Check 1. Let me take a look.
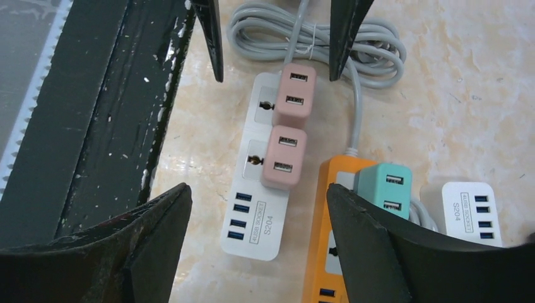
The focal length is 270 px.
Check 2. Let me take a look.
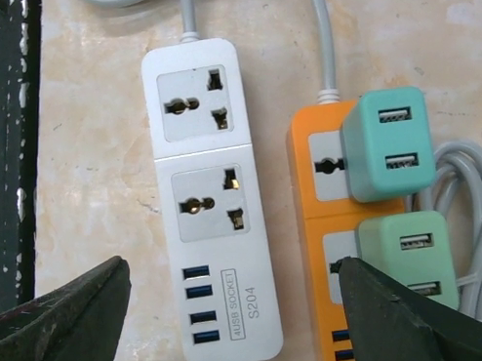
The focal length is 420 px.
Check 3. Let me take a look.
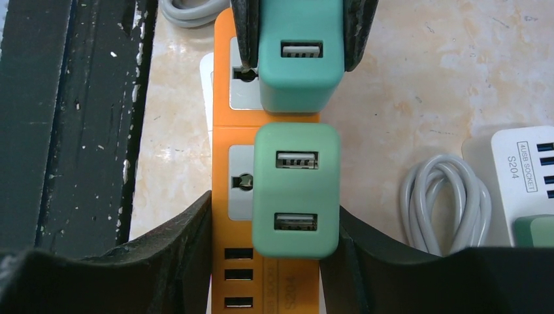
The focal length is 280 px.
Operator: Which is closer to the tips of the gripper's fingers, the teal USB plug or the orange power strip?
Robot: The orange power strip
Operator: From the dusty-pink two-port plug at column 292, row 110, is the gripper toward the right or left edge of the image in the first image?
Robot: Left
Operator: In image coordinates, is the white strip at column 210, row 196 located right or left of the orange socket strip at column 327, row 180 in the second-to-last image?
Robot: Left
